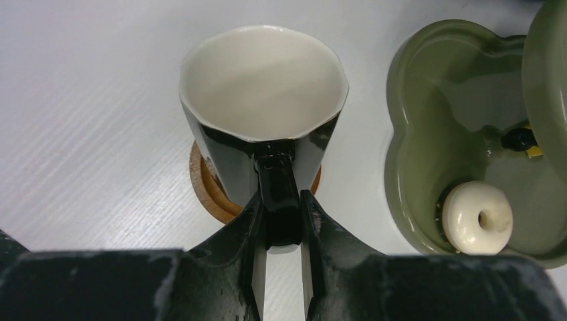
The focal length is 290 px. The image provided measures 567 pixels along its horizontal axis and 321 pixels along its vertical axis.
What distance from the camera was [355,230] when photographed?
0.868ft

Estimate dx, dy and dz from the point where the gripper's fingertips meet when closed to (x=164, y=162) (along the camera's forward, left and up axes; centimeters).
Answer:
(8.5, 9.8, 1.7)

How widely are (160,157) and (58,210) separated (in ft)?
0.271

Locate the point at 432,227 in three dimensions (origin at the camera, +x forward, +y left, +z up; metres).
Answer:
(0.270, -0.135, -0.062)

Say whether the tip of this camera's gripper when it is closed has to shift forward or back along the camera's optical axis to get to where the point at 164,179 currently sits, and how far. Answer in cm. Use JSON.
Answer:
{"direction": "forward", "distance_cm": 8.4}

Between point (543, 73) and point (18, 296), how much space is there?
20.5cm

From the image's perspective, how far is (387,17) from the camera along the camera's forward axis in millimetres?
295

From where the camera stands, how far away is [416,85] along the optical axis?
284 mm

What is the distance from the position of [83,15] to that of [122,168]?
0.129 m

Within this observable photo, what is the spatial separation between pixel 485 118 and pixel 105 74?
1.195 ft

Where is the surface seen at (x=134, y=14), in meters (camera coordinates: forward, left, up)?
(0.241, 0.130, 0.124)

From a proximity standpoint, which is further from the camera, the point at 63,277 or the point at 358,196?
the point at 358,196

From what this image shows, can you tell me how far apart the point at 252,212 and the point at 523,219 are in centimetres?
32.3

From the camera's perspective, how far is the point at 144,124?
0.234 metres

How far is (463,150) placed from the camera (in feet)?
0.952

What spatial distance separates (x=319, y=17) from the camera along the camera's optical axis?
27.8 cm

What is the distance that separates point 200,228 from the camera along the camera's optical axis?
0.236 metres

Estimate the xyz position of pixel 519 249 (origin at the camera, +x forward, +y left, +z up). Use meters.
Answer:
(0.291, -0.235, -0.090)

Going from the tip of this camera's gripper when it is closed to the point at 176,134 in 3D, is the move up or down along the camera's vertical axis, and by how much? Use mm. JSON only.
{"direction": "up", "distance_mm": 41}

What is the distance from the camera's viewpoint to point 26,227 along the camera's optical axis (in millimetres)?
210

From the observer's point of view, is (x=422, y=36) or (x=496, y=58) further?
(x=496, y=58)

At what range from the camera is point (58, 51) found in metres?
0.226

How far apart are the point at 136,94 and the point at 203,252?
206mm

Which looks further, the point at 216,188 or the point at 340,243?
the point at 216,188

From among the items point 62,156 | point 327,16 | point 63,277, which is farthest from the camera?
point 327,16

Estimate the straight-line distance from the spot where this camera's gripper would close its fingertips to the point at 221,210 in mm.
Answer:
98

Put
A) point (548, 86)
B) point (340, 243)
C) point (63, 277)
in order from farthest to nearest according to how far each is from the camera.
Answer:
1. point (548, 86)
2. point (340, 243)
3. point (63, 277)
